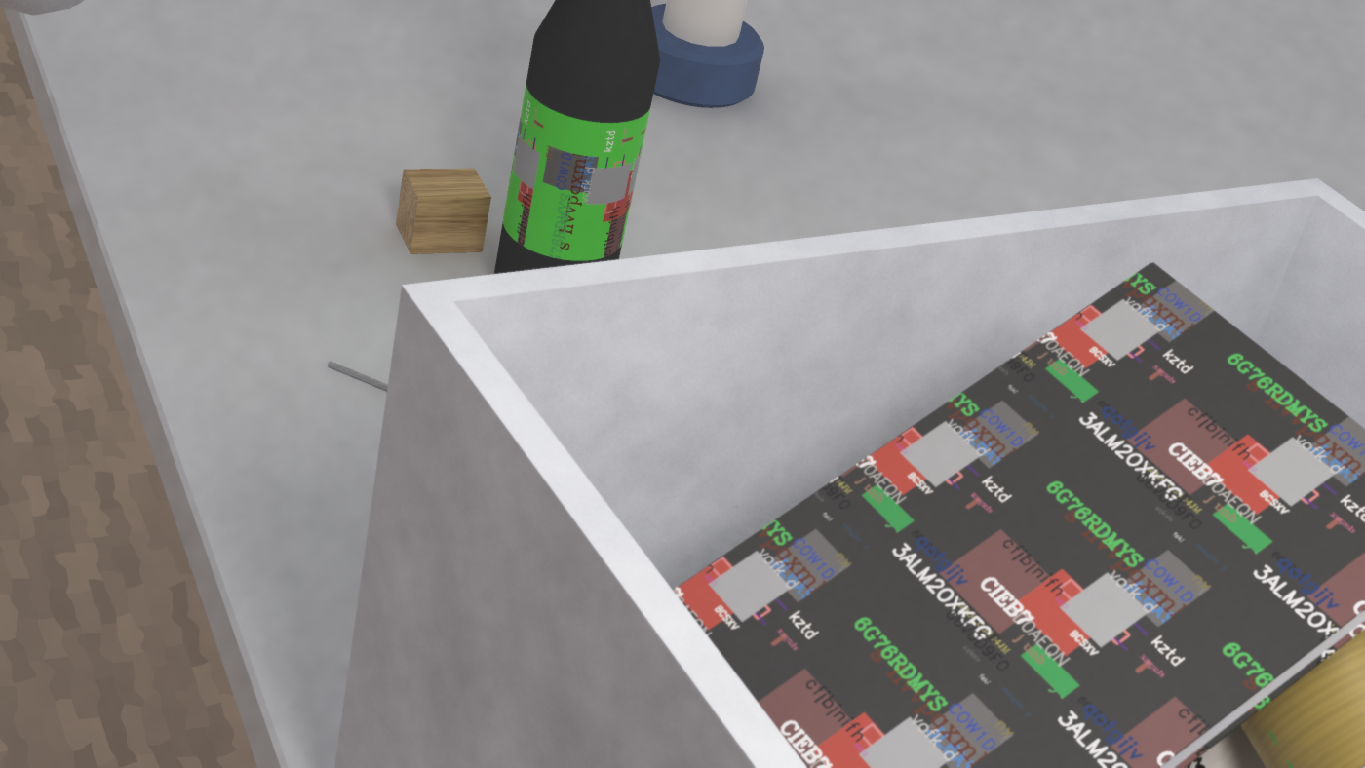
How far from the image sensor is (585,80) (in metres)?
0.905

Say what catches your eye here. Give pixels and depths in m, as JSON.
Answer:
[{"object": "block", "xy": [443, 211], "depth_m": 1.002}]

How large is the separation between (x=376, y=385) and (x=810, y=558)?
39.6 cm

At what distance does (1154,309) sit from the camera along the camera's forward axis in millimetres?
590

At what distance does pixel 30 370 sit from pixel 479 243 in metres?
1.014

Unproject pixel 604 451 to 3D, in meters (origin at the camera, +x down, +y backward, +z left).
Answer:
(0.022, -0.637, 0.025)

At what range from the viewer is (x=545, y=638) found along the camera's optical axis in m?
0.520

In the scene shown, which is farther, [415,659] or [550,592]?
[415,659]

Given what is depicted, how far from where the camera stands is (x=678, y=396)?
0.639m

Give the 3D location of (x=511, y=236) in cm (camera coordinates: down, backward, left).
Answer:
(-7.2, -96.5, 8.3)

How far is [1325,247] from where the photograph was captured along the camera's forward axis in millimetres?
749

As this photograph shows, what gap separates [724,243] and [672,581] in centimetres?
42.0

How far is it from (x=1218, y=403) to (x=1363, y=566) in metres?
0.064

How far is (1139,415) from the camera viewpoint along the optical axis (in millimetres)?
567

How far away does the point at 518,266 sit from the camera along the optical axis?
3.173 ft

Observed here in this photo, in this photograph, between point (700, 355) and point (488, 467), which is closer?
point (488, 467)

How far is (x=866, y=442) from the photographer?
0.701m

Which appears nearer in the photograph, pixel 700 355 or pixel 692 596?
pixel 692 596
